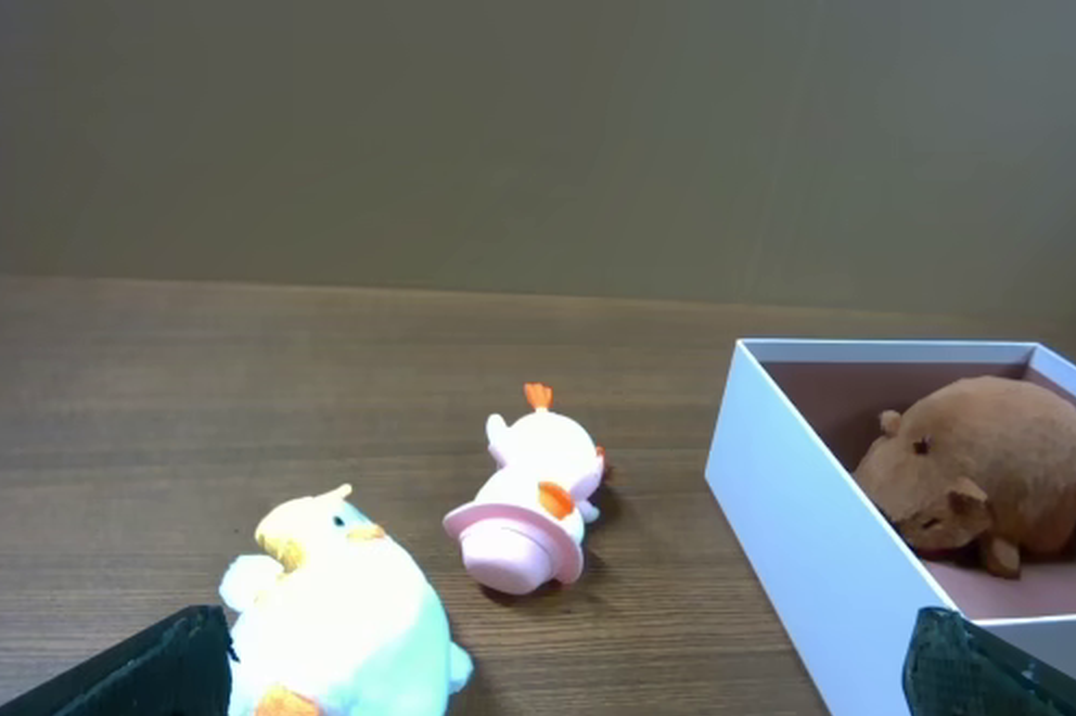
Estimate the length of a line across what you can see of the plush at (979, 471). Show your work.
Physical size ≈ 9.5 cm
Endpoints: (943, 550), (1022, 381)
Size in pixels = sqrt((1022 - 943)^2 + (550 - 381)^2) = 187 px
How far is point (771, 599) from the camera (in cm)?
33.5
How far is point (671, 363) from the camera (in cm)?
53.8
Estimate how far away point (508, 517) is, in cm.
30.1
